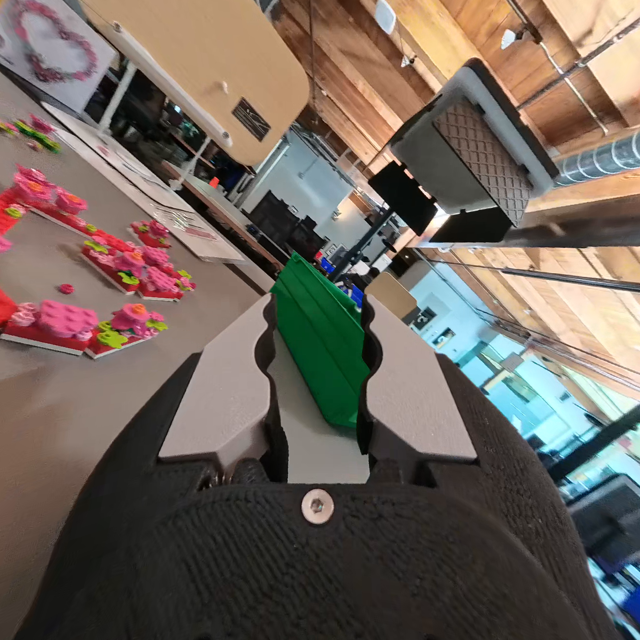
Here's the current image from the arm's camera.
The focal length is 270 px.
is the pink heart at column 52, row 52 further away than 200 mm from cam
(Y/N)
Y
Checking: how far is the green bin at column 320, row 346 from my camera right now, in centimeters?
about 35 cm
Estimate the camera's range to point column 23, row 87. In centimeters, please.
about 43 cm
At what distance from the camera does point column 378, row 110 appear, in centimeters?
about 496 cm
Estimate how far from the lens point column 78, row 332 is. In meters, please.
about 0.14 m
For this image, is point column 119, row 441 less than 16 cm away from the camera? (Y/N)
Y
